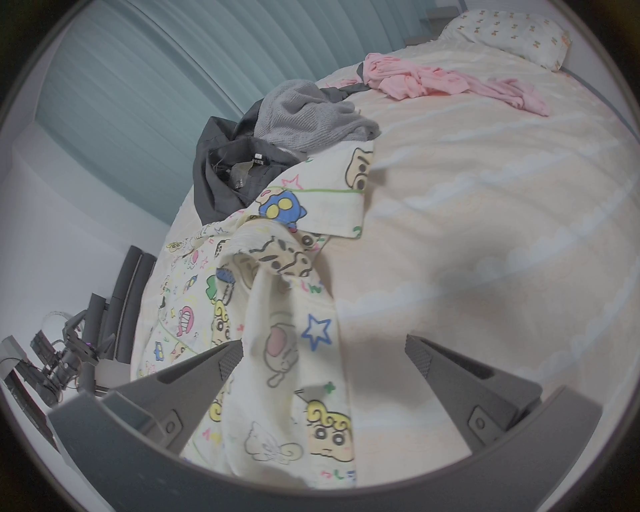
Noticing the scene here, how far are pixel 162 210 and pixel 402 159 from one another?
240.5 cm

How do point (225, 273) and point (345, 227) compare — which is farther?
point (345, 227)

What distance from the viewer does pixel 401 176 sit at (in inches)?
5.87

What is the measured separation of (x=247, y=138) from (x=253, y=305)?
232mm

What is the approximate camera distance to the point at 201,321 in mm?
208

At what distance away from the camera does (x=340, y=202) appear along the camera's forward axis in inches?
5.70

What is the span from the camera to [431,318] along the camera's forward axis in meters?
0.09

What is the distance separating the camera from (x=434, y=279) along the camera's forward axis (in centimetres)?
10.2

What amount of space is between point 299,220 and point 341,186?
47mm

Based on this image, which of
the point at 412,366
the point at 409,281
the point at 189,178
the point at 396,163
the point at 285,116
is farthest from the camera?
the point at 189,178

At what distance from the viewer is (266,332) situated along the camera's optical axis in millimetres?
113

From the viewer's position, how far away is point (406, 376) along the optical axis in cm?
8.5

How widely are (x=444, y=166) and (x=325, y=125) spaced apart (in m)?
0.14

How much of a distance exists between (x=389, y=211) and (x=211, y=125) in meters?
0.35

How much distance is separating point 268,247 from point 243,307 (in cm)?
5.4

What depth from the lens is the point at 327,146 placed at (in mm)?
193

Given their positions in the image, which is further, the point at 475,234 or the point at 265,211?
the point at 265,211

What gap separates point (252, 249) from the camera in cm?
10.4

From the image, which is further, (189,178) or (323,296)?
(189,178)

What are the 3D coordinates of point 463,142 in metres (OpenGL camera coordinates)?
(0.154, 0.121, -0.129)

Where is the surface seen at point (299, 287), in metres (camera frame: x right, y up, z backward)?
(-0.016, -0.024, -0.130)

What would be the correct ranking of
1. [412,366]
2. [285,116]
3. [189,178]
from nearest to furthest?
[412,366], [285,116], [189,178]

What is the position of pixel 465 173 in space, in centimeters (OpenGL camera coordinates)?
(13.1, 7.4, -11.6)
